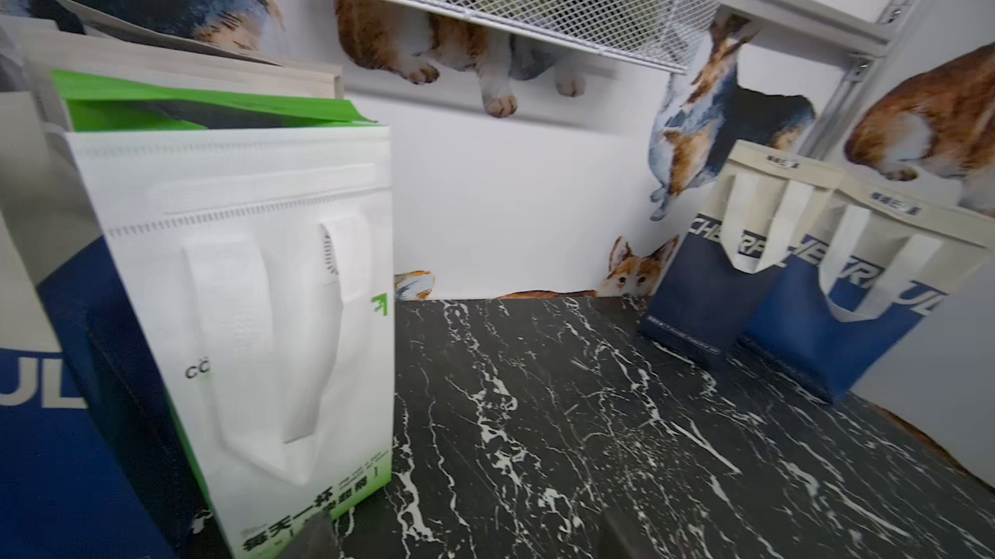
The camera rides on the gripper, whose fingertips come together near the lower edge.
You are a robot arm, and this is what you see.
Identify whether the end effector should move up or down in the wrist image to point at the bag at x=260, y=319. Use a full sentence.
It has to go up to point at the bag at x=260, y=319.
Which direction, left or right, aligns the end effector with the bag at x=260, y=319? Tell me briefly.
Left.
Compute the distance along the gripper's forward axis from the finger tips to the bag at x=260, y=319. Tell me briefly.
0.085 m from the fingertips.
